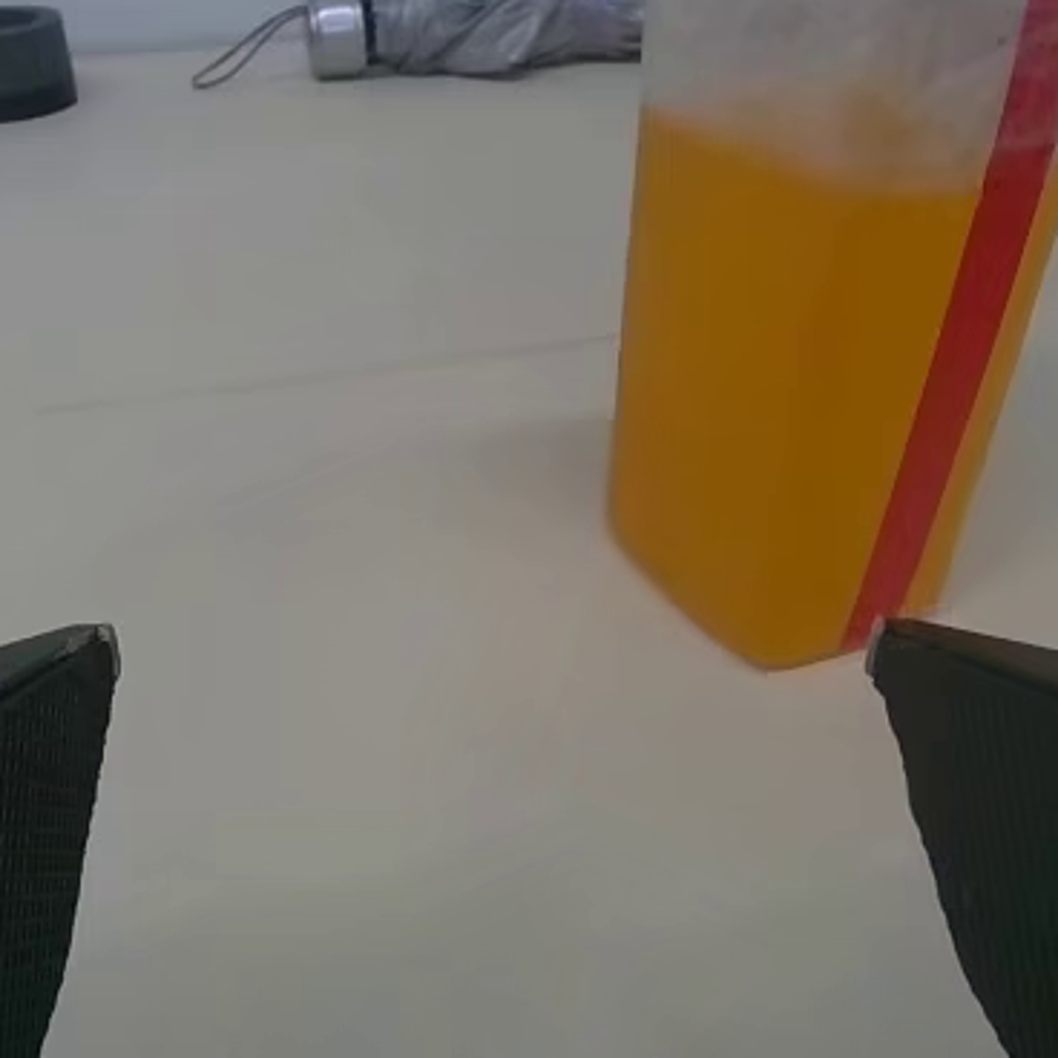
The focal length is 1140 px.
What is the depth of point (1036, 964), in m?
0.08
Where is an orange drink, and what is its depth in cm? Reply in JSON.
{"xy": [774, 386], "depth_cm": 17.0}
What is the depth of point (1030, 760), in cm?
7.9
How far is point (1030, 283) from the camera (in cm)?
16.0
